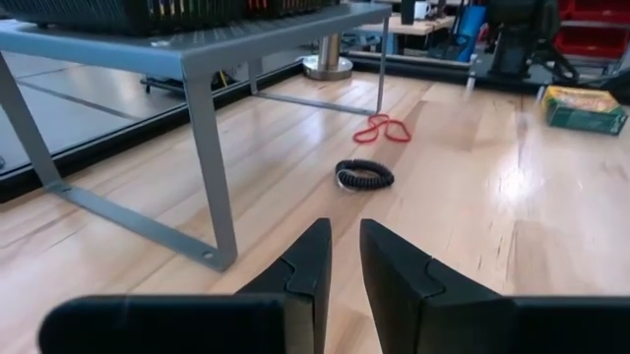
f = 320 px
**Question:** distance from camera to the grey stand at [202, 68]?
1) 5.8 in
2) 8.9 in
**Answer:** 1)

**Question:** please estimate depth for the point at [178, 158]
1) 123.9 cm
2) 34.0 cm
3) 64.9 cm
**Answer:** 2)

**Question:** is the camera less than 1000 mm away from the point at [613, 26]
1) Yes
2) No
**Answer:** 2)

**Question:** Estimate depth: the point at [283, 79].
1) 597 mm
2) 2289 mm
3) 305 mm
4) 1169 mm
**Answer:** 1)

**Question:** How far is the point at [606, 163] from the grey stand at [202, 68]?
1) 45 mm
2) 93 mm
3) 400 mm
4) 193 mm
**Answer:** 3)

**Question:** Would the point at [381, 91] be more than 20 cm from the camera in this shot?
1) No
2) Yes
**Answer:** 2)

